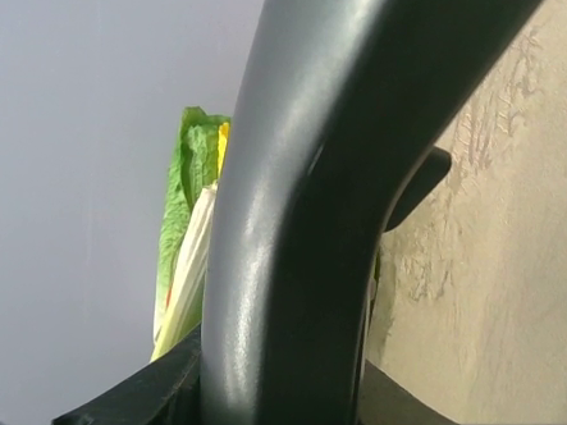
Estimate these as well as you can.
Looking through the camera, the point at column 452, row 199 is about 300 mm away.
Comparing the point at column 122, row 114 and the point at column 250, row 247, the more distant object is the point at column 122, row 114.
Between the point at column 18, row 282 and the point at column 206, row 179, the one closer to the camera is the point at column 206, row 179.
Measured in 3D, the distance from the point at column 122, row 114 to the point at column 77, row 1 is 122 mm.
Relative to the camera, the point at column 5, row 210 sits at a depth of 561 mm.
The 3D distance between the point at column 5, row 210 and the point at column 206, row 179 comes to 244 mm.
